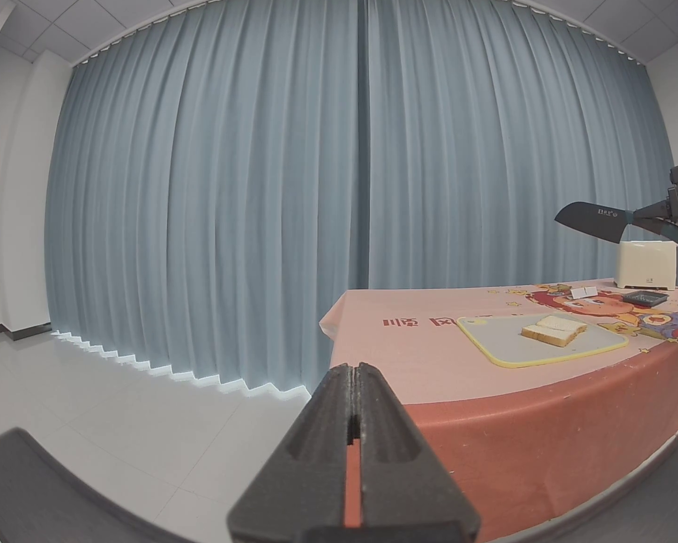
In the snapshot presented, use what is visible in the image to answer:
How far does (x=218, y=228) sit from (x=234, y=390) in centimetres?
99.3

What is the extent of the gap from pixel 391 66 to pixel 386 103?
279 mm

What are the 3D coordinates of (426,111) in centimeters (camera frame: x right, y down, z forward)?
(50.1, -90.1, 116.4)

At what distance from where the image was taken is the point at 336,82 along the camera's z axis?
3.717ft

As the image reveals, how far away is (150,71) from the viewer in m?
1.177

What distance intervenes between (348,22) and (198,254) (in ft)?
5.673

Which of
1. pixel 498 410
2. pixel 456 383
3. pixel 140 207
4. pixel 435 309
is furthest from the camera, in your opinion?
pixel 140 207

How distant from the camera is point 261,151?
1.232 meters

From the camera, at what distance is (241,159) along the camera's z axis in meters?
1.230

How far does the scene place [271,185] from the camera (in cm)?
125.1

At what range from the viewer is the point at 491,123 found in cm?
112.0

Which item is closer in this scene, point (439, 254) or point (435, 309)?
point (435, 309)

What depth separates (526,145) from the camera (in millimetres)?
1110

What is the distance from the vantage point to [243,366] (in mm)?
1420

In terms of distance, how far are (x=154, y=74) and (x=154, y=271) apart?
145.4cm

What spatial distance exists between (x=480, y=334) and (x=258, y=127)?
55.71 inches

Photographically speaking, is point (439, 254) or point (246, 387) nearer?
point (439, 254)

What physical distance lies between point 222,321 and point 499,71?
234.5cm

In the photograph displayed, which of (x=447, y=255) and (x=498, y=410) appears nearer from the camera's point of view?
(x=498, y=410)

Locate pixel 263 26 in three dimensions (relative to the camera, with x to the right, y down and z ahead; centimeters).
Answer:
(-52.0, -158.4, 109.1)

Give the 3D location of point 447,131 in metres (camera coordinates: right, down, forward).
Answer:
(0.599, -0.760, 1.139)

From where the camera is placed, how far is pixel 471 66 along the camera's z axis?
107.6cm

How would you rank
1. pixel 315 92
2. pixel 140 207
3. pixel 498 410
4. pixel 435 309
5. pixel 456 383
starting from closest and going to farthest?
pixel 498 410, pixel 456 383, pixel 435 309, pixel 315 92, pixel 140 207
